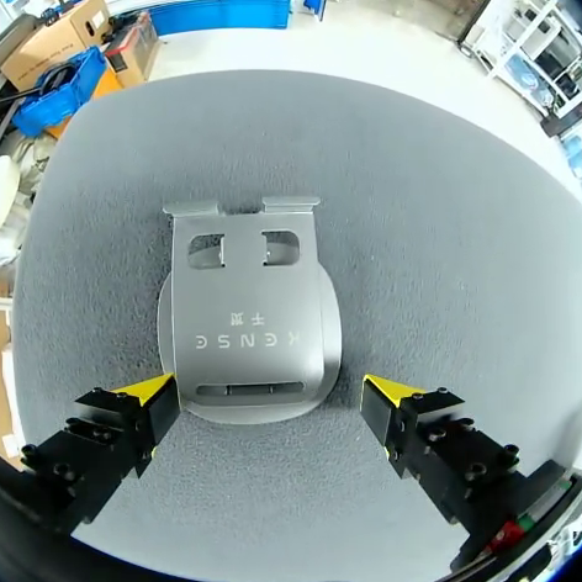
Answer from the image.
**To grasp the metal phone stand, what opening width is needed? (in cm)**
From the image, the width of the metal phone stand is estimated at 8.3 cm.

